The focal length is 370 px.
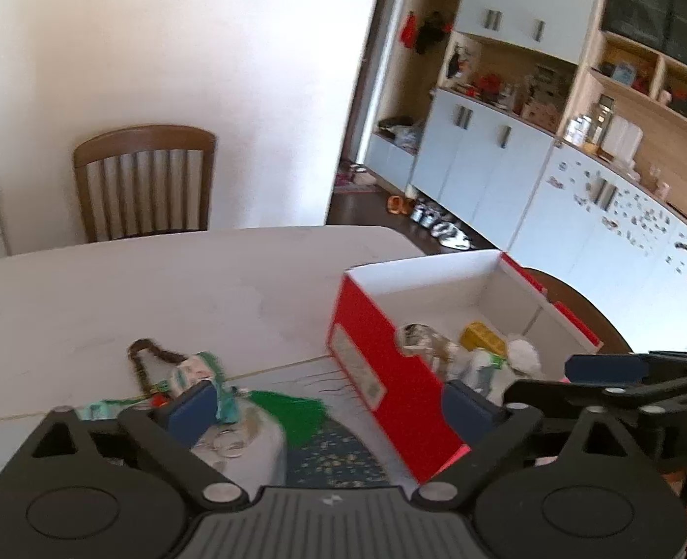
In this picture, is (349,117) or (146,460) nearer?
(146,460)

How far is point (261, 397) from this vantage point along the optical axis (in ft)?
1.187

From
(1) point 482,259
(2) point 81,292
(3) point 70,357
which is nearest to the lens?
(3) point 70,357

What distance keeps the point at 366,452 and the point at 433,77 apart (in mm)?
3135

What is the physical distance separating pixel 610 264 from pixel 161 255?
199.7 cm

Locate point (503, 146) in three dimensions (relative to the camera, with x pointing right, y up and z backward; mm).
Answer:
(1000, 833, -2032)

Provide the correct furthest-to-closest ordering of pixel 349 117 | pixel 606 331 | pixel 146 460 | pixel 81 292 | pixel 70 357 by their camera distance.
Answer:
pixel 349 117
pixel 606 331
pixel 81 292
pixel 70 357
pixel 146 460

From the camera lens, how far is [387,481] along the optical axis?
315mm

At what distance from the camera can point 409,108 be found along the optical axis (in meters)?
3.052

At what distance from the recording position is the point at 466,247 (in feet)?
8.009

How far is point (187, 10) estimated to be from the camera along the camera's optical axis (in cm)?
81.3

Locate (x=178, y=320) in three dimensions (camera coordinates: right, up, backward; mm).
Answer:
(-205, -49, -422)

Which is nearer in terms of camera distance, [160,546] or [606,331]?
[160,546]

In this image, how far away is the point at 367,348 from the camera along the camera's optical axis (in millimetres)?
368

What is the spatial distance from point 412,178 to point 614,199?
5.267 feet

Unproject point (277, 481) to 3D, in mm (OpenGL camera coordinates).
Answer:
(-58, -182, -294)

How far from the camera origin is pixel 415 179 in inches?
108.55

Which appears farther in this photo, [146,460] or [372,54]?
[372,54]

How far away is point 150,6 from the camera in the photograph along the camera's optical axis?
745mm

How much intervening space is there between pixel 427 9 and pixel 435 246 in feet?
6.928

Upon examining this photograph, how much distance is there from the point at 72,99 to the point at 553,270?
7.744ft

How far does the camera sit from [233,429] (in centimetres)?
32.5

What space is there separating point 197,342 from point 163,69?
0.956 meters
